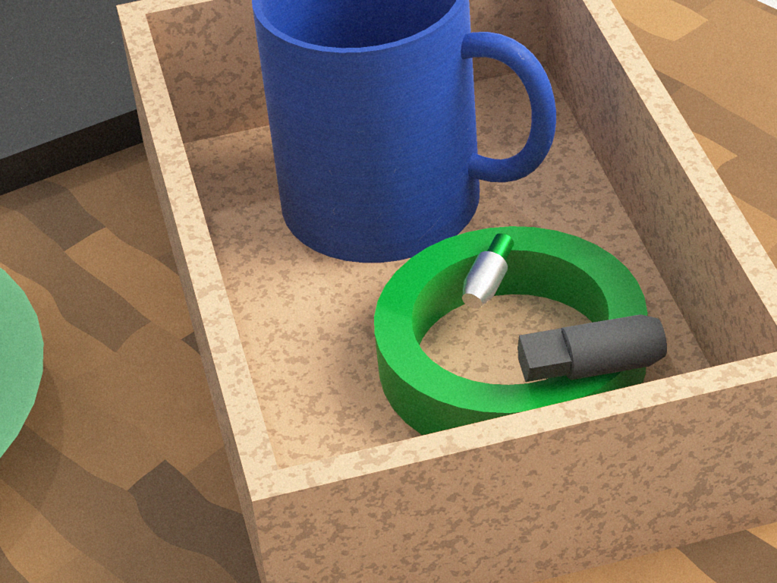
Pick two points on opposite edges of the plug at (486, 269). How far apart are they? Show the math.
Real span ≈ 1.3 cm
Edges: (473, 262), (502, 278)
Span in pixels = √((502 − 473)² + (278 − 262)²) = 33 px
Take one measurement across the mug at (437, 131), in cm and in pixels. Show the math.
Real span ≈ 11.6 cm
Edges: (270, 131), (555, 131)
Span in pixels = 555 − 270 = 285 px
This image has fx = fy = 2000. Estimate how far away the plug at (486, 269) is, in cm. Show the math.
Depth = focal length × real span ÷ span in pixels = 2000 × 1.3 ÷ 33 = 78.8 cm
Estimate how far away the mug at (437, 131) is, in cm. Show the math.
Depth = focal length × real span ÷ span in pixels = 2000 × 11.6 ÷ 285 = 81.4 cm
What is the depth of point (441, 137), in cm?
80.6
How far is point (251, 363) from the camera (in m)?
0.796
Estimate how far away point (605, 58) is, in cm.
82.5
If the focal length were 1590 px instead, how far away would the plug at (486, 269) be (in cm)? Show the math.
Depth = focal length × real span ÷ span in pixels = 1590 × 1.3 ÷ 33 = 62.6 cm
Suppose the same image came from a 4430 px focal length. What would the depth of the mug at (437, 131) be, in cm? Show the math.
Depth = focal length × real span ÷ span in pixels = 4430 × 11.6 ÷ 285 = 180.3 cm
